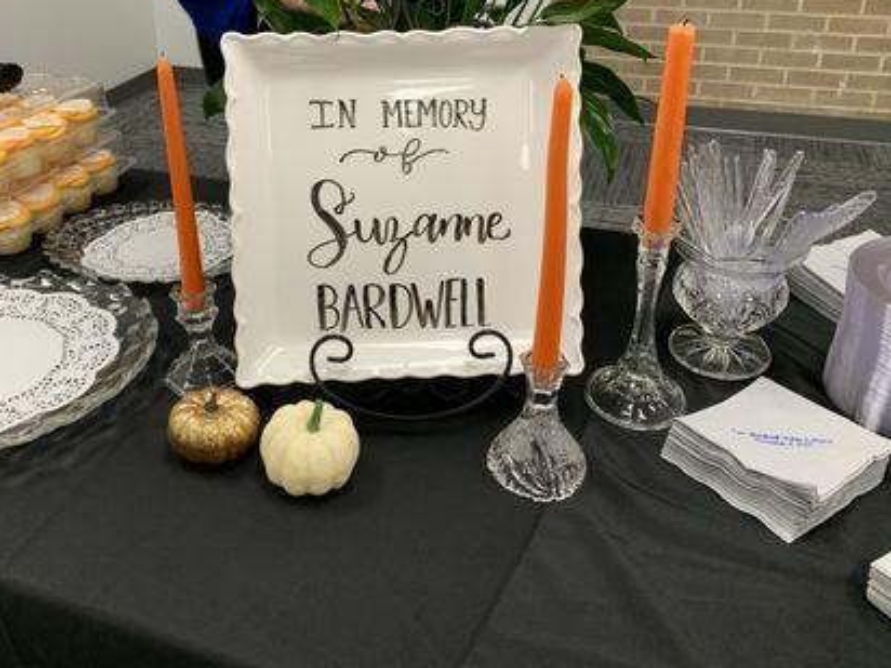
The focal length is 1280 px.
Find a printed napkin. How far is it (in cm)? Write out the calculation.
Pixel: (779, 457)
Endpoints: (669, 437), (883, 474)
Size in the image = sqrt((883 - 669)^2 + (474 - 437)^2) = 217 px
True size: about 16.9 cm
Distance from the camera = focal length * true size / size in the image = 1280 * 16.9 / 217 = 99.7 cm
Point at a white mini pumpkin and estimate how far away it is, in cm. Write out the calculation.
Pixel: (310, 448)
Endpoints: (264, 461), (357, 435)
Size in the image = sqrt((357 - 264)^2 + (461 - 435)^2) = 97 px
True size: about 7.6 cm
Distance from the camera = focal length * true size / size in the image = 1280 * 7.6 / 97 = 100.3 cm
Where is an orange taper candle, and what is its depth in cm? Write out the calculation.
Pixel: (554, 234)
Endpoints: (546, 368), (563, 76)
Size in the image = sqrt((563 - 546)^2 + (368 - 76)^2) = 292 px
True size: about 21.2 cm
Distance from the camera = focal length * true size / size in the image = 1280 * 21.2 / 292 = 92.9 cm
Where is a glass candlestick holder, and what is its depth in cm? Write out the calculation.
Pixel: (641, 357)
Endpoints: (632, 429), (654, 234)
Size in the image = sqrt((654 - 632)^2 + (429 - 234)^2) = 196 px
True size: about 16.8 cm
Distance from the camera = focal length * true size / size in the image = 1280 * 16.8 / 196 = 109.7 cm
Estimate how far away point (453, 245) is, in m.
1.10
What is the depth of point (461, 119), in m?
1.09
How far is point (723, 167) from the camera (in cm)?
118.6
